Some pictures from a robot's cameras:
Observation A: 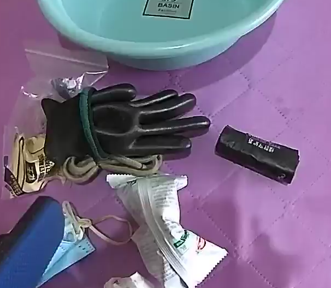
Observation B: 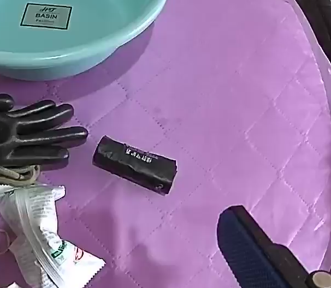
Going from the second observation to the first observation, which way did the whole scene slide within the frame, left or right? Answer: Right.
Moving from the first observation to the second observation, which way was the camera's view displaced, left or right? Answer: Right.
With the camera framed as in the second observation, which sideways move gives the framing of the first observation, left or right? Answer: Left.
